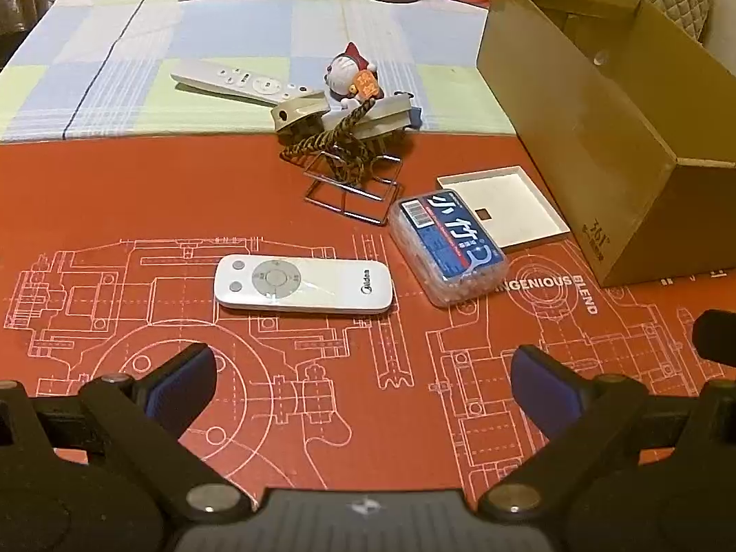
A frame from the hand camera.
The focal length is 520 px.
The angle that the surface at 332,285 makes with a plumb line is 89°.
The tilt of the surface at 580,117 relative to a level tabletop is 87°.
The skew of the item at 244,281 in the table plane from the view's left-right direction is 3°.
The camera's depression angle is 52°.
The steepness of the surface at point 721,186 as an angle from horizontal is 90°.
